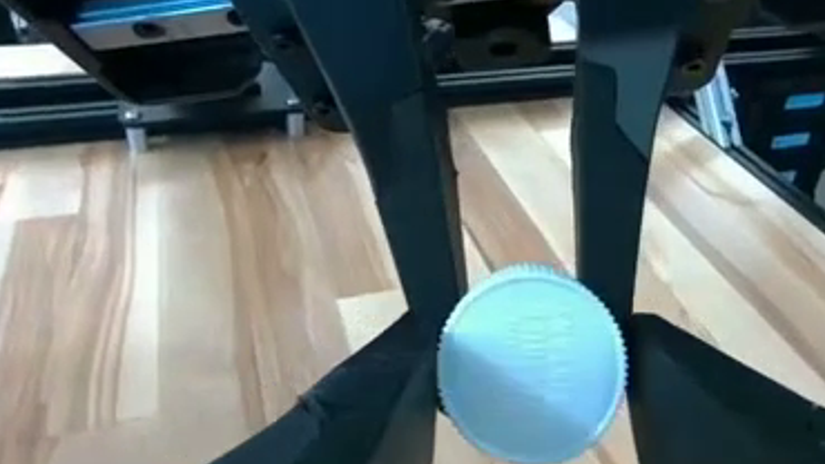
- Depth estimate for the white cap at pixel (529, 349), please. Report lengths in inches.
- 3.9 in.
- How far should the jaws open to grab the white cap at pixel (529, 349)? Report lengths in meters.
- 0.026 m.
